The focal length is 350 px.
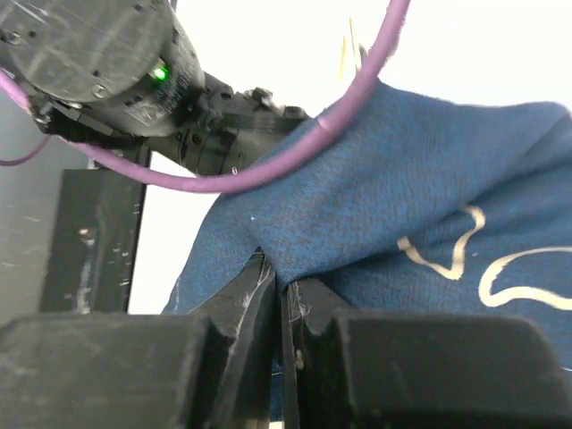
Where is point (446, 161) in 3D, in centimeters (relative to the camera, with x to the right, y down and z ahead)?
(5.7, -1.8, 12.2)

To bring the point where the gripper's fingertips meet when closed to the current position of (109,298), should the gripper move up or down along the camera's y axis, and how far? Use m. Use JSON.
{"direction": "down", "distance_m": 0.093}

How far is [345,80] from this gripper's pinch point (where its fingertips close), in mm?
328

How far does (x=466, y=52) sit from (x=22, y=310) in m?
0.65

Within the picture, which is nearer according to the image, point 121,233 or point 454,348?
point 454,348

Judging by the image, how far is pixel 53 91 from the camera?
0.12 m

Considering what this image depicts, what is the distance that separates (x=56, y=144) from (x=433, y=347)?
61.0cm

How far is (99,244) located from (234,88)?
0.898 ft

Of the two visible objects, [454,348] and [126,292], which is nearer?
[454,348]

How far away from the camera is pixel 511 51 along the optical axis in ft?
1.22

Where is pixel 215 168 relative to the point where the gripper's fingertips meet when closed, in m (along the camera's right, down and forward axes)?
(-0.034, -0.042, 0.039)

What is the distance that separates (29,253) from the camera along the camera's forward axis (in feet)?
1.63

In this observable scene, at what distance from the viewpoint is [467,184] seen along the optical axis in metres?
0.12

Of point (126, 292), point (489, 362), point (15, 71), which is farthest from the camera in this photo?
point (126, 292)

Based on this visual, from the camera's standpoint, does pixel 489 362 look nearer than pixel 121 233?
Yes

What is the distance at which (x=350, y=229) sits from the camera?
0.12 metres

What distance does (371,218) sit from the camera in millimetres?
116

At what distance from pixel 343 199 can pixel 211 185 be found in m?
0.06

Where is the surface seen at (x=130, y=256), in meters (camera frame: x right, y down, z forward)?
(-0.199, 0.057, 0.452)

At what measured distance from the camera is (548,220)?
127 mm

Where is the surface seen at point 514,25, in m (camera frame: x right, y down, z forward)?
(0.250, -0.202, 0.376)

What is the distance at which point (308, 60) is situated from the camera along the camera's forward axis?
1.422ft

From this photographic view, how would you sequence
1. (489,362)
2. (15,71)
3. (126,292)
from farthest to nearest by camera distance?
(126,292)
(15,71)
(489,362)

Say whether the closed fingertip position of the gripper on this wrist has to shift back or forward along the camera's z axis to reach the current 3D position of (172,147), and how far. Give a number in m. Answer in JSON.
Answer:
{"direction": "forward", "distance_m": 0.041}

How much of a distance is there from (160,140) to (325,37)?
0.32 m

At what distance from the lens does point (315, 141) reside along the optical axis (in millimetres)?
127

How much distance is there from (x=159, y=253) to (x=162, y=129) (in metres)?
0.31
